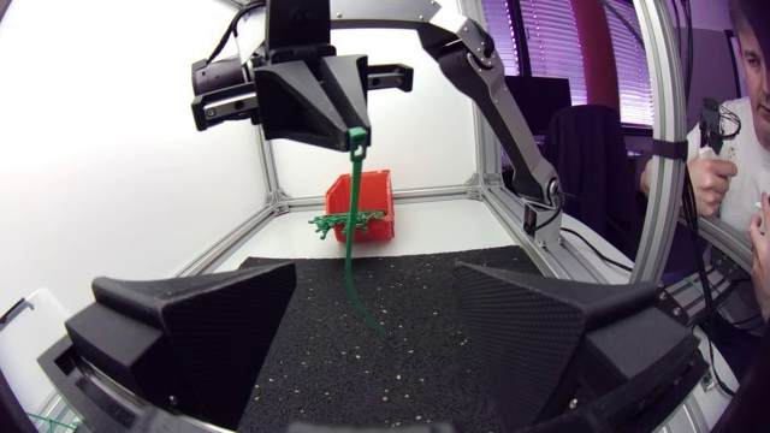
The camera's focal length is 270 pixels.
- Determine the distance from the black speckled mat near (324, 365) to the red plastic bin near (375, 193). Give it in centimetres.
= 53.5
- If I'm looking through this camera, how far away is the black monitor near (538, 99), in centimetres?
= 164.3
